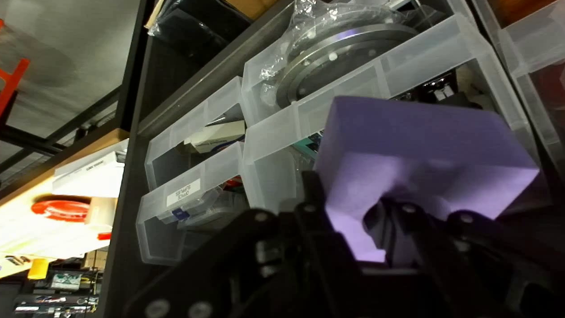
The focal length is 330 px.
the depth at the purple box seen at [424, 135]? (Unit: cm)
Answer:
Roughly 13.0 cm.
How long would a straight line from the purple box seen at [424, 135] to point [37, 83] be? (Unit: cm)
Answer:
It comes to 235.7 cm.
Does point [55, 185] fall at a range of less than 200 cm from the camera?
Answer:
Yep.
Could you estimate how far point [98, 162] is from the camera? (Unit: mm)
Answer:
Close to 883 mm.
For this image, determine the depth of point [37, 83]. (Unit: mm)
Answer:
I'd estimate 1912 mm.
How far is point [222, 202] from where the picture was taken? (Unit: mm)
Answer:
539 mm, roughly.
